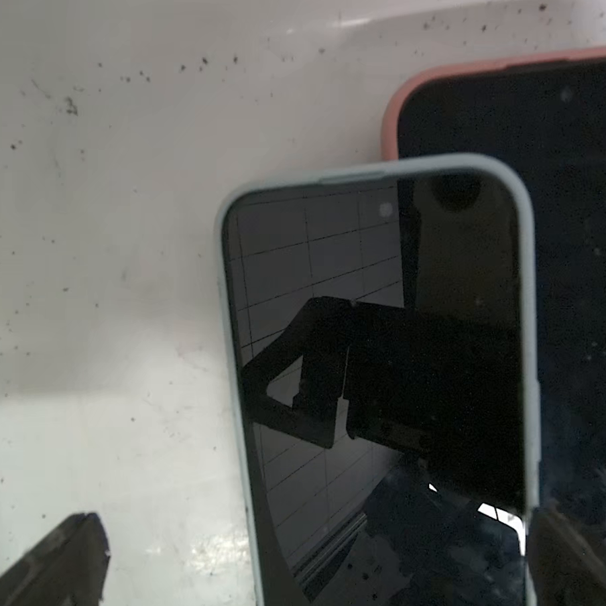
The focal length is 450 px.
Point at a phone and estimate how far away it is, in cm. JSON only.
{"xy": [377, 281], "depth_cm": 10.7}
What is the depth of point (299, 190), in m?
0.104
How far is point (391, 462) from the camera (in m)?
0.114
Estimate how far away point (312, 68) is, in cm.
11.9
